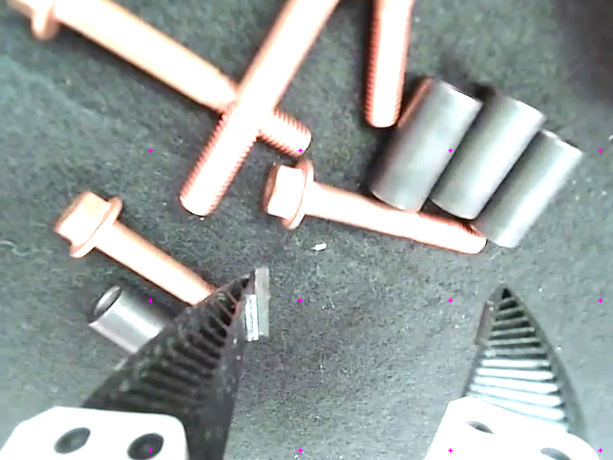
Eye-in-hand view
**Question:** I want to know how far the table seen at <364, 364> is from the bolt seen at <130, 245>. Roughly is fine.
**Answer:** Around 92 millimetres, point to point.

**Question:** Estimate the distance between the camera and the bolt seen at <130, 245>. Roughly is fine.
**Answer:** It's roughly 128 millimetres from the lens.

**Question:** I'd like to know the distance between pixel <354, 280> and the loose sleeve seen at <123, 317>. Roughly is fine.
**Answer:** Somewhere around 75 millimetres.

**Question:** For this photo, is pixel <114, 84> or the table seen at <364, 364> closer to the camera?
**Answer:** It's pixel <114, 84>.

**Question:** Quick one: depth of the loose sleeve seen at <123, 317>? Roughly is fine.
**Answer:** 136 millimetres from the camera.

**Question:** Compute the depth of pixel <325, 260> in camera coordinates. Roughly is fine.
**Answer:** Close to 141 millimetres.

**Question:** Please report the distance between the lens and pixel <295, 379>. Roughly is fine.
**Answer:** 166 millimetres.

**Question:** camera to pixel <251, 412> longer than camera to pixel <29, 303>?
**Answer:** yes

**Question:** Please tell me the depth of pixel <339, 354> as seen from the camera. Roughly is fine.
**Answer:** It's 159 millimetres away.

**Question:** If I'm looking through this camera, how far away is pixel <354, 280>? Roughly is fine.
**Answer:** 144 millimetres or so.

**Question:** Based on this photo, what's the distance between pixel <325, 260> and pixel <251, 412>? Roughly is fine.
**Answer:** Roughly 77 millimetres in a straight line.

